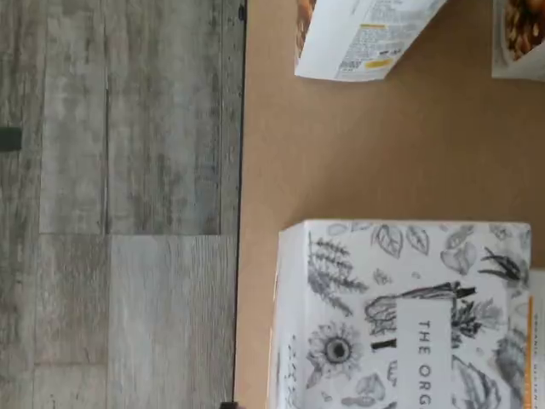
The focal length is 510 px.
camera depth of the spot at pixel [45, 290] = 0.385 m
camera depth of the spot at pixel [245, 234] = 0.323 m
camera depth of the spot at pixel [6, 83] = 0.394 m
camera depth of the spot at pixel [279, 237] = 0.311 m
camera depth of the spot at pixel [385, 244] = 0.142 m
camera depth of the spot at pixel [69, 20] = 0.399 m
